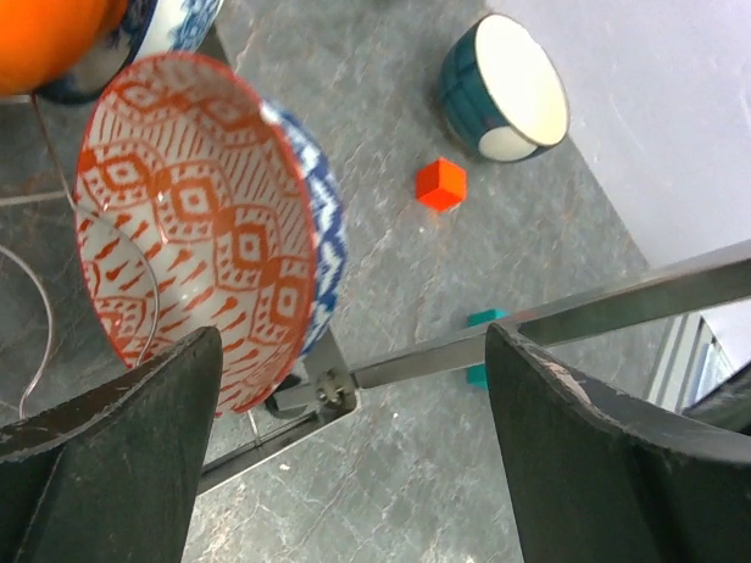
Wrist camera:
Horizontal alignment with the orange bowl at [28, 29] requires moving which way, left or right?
Looks like left.
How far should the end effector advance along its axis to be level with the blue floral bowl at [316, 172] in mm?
Approximately 34 millimetres.
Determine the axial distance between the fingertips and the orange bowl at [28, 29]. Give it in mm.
About 64 millimetres along the axis.
